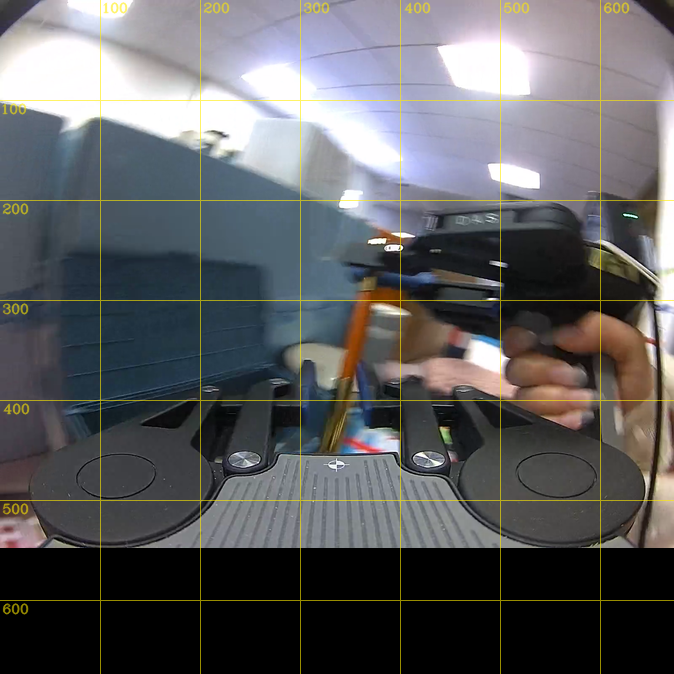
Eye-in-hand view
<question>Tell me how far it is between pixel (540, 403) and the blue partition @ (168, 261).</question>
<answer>25.3 centimetres</answer>
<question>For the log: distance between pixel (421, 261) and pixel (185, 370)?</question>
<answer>19.4 centimetres</answer>
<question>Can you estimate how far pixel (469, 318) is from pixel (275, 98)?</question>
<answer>429.0 centimetres</answer>
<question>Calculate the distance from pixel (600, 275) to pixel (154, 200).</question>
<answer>28.2 centimetres</answer>
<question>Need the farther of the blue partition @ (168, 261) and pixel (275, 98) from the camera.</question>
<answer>pixel (275, 98)</answer>
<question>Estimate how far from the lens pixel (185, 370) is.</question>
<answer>22.2 centimetres</answer>
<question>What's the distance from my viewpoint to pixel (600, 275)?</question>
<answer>12.3 centimetres</answer>
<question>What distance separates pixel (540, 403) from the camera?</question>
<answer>11.8 centimetres</answer>
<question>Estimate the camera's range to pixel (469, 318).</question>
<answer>20.5 centimetres</answer>
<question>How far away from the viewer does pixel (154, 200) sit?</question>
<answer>18.9 centimetres</answer>
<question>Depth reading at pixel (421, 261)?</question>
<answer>19.1 centimetres</answer>
